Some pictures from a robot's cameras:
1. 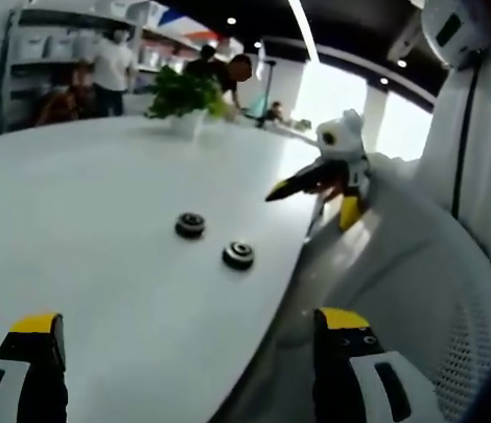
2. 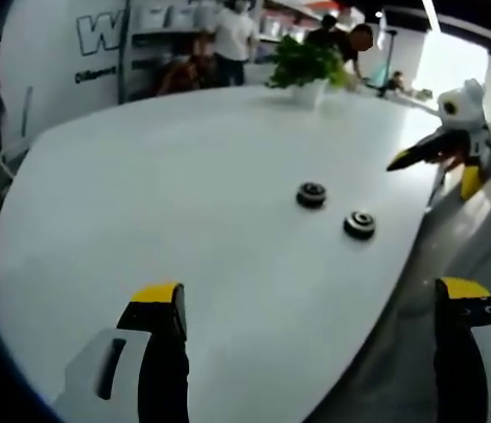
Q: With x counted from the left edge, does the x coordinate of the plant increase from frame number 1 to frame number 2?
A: yes
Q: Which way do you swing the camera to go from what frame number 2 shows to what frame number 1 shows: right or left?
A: right
